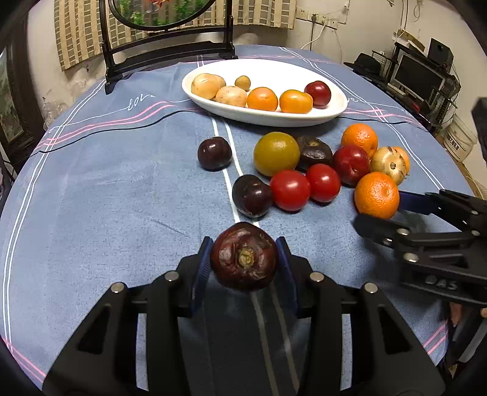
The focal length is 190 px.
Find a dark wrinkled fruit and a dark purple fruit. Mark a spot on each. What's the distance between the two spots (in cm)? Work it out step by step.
Dark wrinkled fruit: at (244, 253), depth ≈ 10.3 cm
Dark purple fruit: at (251, 194), depth ≈ 12.7 cm
Difference in the image plane ≈ 3.4 cm
Depth difference = 12.7 − 10.3 = 2.4 cm
Total distance = √(difference in the image plane² + depth difference²) = √(3.4² + 2.4²) = 4.2 cm
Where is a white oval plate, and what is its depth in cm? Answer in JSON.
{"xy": [278, 76], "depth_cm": 31.6}
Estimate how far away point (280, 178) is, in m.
0.134
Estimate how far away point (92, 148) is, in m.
0.184
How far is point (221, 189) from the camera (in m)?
0.156
